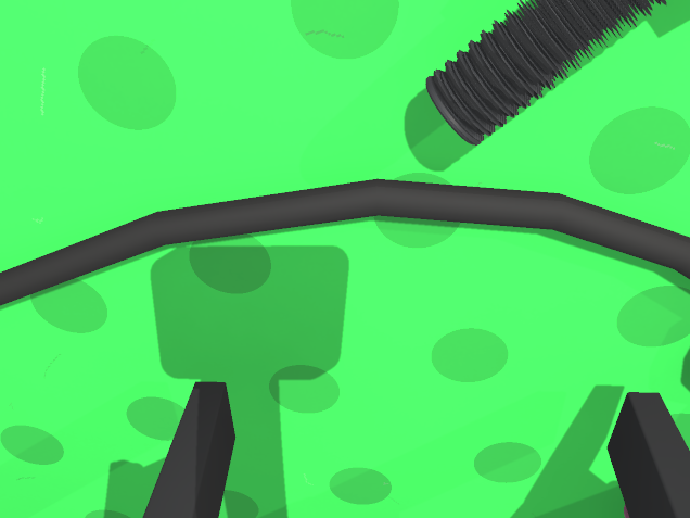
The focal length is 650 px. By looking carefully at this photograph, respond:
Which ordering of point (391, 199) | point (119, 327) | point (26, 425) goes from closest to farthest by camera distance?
point (391, 199) → point (119, 327) → point (26, 425)

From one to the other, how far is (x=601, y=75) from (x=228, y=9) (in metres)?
0.054

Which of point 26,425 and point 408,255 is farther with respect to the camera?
point 26,425

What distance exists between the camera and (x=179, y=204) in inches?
4.46

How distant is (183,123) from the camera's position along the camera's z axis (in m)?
0.104

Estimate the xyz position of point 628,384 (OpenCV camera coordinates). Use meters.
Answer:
(0.057, 0.025, 0.132)

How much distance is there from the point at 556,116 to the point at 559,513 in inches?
4.15

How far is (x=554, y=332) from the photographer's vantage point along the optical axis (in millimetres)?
125

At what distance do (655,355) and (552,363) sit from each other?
0.063 ft

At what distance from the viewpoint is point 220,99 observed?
0.332 feet

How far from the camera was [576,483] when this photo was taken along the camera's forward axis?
0.152 m

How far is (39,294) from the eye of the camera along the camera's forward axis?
0.421ft

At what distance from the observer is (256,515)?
0.556 ft

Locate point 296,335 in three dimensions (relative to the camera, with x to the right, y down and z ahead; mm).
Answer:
(-10, 15, 130)

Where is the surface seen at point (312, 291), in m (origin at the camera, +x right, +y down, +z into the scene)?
(-0.006, 0.006, 0.123)

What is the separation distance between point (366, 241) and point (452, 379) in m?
0.039

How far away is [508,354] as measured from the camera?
12.9 centimetres

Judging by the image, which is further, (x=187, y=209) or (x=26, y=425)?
(x=26, y=425)

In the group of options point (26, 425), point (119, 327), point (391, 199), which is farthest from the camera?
point (26, 425)

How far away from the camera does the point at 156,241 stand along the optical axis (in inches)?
4.37

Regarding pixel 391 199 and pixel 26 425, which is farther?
pixel 26 425

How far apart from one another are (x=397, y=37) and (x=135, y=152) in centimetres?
4.7

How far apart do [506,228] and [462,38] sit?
34mm
